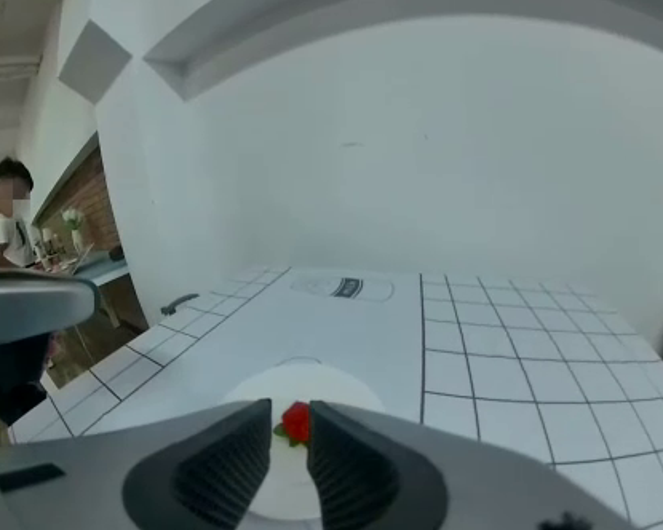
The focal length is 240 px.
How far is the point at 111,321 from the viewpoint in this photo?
1.54 metres

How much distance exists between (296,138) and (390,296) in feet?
1.38

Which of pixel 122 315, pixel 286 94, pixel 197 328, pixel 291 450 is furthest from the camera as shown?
pixel 122 315

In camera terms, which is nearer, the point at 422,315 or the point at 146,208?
the point at 422,315

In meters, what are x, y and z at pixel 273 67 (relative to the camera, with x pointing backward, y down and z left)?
(-0.485, -0.479, 0.121)

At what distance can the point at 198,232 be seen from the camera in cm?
70.9

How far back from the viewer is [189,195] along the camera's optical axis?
0.66 meters

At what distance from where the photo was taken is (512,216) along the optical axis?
44.3 cm

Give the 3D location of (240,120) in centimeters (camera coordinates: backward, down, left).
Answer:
(-56.9, -39.3, 23.2)

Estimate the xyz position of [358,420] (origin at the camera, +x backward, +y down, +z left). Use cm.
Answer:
(-8.2, 5.8, -1.2)

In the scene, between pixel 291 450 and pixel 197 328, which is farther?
pixel 197 328

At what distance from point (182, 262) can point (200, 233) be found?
0.366ft

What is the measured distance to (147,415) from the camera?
173 mm

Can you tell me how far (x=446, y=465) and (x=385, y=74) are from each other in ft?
1.90

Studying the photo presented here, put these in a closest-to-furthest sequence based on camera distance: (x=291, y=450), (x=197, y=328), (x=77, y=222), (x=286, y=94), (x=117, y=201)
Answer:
(x=291, y=450), (x=197, y=328), (x=286, y=94), (x=117, y=201), (x=77, y=222)

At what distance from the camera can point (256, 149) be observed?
0.59m

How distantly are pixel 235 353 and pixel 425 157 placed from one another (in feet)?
1.61

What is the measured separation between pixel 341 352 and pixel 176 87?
845 mm

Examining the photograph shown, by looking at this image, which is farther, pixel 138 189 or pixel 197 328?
pixel 138 189

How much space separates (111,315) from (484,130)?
2.38 meters

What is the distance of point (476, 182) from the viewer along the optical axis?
447 mm

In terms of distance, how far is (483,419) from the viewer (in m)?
0.18

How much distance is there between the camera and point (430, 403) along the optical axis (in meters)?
0.20
